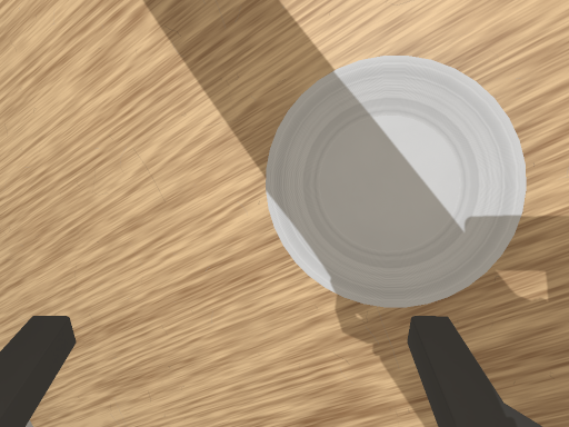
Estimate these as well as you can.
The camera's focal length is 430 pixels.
### How far would the fingers have to move in a straight line to touch the spot at pixel <441, 262>?
Estimated at 267 millimetres.

### How would you describe where the spot at pixel <61, 1> is, relative to the fingers, on all three gripper axes?
It's 202 millimetres left, 75 millimetres up and 379 millimetres forward.

### how far in front of the tool tip is the plate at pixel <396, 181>, along the approach
Approx. 236 millimetres.

### how much to move the arm left or right and up or down so it lines up with the spot at pixel <495, 43>
That's 163 millimetres right and 48 millimetres up.

### Is the spot at pixel <495, 43> beyond where the jaws end up after a 500 millimetres advance along their pointing direction? Return a boolean.
false

### Say whether the arm needs to shift left or right to align with the plate.
Right, as far as I can tell.

